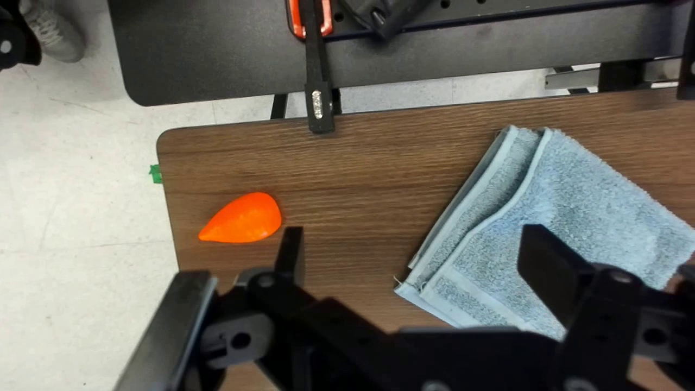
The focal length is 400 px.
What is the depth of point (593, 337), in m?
0.082
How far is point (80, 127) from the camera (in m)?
1.141
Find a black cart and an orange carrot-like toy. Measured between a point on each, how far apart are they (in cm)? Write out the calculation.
Black cart: at (216, 59), depth ≈ 34.8 cm
Orange carrot-like toy: at (244, 218), depth ≈ 33.7 cm
Gap across the image ≈ 14.1 cm
Depth gap = 34.8 - 33.7 = 1.1 cm
Straight-line distance = √(gap across the image² + depth gap²) = √(14.1² + 1.1²) = 14.1 cm
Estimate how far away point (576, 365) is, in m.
0.074
